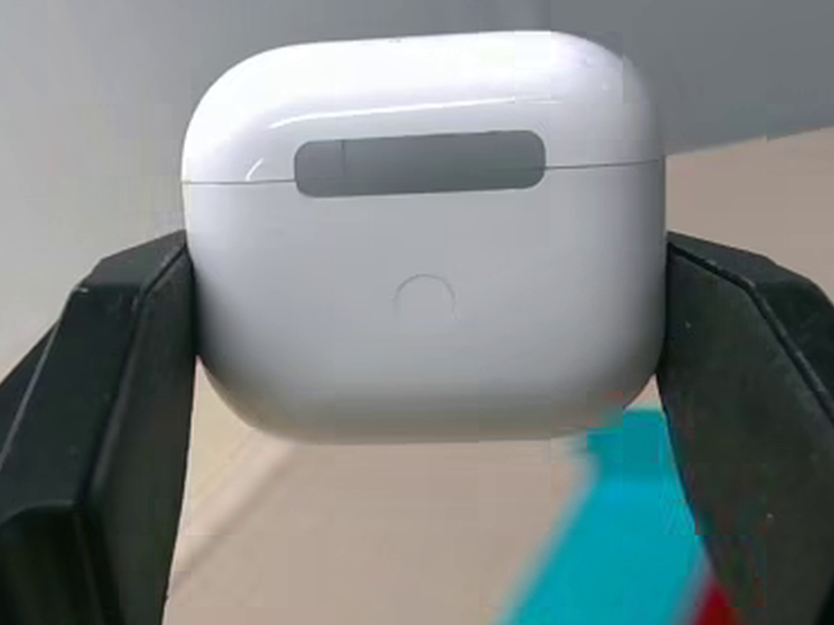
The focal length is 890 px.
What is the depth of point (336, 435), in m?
0.09
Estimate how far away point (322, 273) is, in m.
0.09
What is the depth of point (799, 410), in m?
0.07
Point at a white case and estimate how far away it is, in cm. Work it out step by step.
Location: (428, 216)
Edge pixels: (189, 245), (663, 230)
Size in pixels = √((663 − 189)² + (245 − 230)²) = 474 px
Physical size ≈ 4.8 cm
Depth = focal length × physical size / size in pixels = 890 × 4.8 / 474 = 9.0 cm
